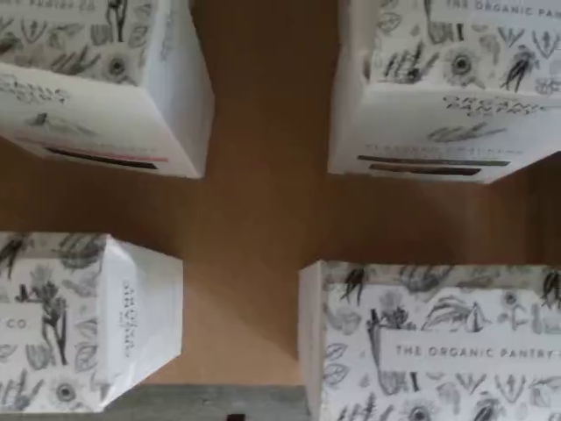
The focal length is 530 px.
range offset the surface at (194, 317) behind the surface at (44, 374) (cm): 18.5
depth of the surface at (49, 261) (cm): 18.9
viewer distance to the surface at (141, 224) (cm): 37.8
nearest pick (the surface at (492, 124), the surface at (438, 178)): surface at (492, 124)
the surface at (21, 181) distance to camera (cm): 37.8
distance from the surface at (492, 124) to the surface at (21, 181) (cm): 31.3
